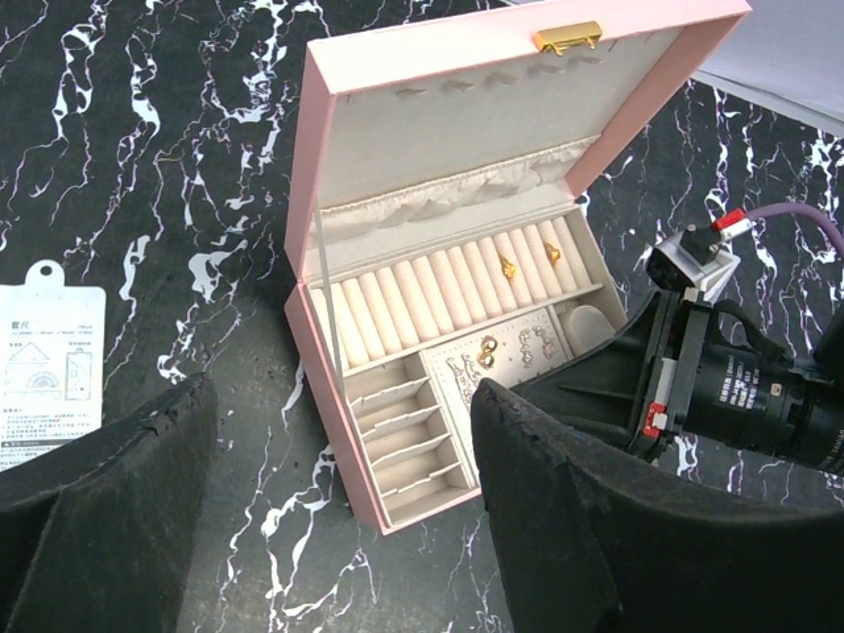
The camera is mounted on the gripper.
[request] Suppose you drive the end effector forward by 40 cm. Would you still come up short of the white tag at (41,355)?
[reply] No.
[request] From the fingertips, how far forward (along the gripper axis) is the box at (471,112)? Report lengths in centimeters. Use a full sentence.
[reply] The forward distance from the fingertips along the gripper's pointing direction to the box at (471,112) is 19.8 cm.
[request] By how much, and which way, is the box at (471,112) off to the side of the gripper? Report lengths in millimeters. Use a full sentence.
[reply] Measured sideways from the fingers, the position of the box at (471,112) is 67 mm right.
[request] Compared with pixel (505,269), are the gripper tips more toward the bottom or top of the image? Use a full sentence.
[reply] The gripper tips are nearer the bottom of the image than pixel (505,269).
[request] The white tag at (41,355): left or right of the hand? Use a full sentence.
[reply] For alignment with the white tag at (41,355), the direction of travel is left.
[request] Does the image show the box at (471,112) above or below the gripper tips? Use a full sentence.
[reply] In the image, the box at (471,112) is above the gripper tips.
